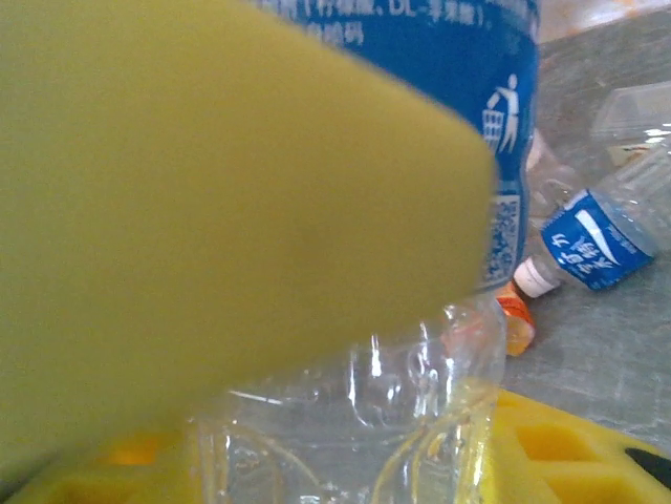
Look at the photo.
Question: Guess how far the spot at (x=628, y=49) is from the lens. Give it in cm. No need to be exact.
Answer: Roughly 44 cm.

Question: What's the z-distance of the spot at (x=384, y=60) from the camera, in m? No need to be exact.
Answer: Roughly 0.06 m.

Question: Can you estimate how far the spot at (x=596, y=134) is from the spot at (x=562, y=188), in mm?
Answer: I get 58 mm.

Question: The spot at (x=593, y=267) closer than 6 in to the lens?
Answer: No.

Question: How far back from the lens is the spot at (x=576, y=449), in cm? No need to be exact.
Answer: Close to 7 cm.

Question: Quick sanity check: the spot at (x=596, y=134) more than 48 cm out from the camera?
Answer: No.

